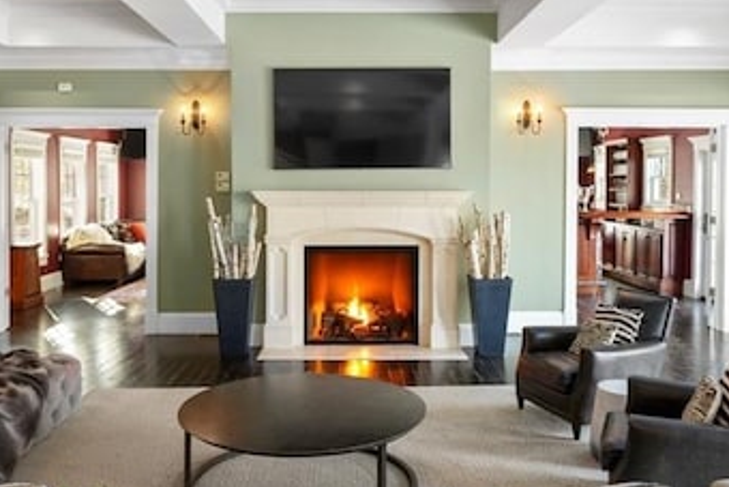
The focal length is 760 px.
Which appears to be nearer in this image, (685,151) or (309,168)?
(309,168)

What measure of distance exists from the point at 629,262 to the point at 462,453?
807 cm

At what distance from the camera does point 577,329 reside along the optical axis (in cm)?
473

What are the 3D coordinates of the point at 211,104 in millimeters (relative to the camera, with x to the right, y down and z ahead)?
(-1460, -1326, 7187)

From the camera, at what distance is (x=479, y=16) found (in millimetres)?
6533

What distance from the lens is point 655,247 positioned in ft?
33.7

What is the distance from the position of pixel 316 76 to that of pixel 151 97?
174cm

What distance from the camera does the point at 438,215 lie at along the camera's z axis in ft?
21.5

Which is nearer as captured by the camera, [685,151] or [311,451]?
[311,451]

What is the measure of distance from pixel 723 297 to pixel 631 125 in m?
1.91

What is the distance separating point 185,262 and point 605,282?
684cm

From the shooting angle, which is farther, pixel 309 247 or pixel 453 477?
pixel 309 247

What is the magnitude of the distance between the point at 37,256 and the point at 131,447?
562 cm

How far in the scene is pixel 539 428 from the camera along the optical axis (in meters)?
4.42

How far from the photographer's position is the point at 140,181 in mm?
13139

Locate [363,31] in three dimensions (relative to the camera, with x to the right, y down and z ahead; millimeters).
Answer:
(-12, -1828, 6515)

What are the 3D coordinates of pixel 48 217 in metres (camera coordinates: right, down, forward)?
(-4.29, -0.35, 10.23)

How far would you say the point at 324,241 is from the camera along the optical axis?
661 cm

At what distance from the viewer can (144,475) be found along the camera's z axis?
370cm

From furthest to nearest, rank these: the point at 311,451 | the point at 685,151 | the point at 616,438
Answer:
the point at 685,151 > the point at 616,438 > the point at 311,451

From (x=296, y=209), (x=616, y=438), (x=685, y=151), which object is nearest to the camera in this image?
(x=616, y=438)

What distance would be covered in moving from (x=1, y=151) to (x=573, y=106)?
5.52m

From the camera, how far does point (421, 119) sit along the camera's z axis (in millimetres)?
6576
